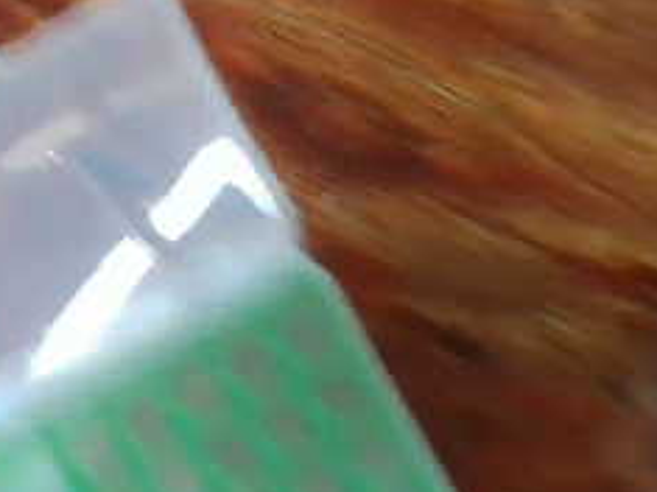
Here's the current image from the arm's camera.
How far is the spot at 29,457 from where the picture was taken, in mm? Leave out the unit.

329

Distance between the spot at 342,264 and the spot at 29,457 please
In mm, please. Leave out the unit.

153

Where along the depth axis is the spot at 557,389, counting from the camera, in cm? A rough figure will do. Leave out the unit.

45

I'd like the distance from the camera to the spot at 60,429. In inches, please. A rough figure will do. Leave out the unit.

13

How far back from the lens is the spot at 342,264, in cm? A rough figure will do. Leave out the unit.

45

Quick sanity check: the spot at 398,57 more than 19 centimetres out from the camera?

Yes.

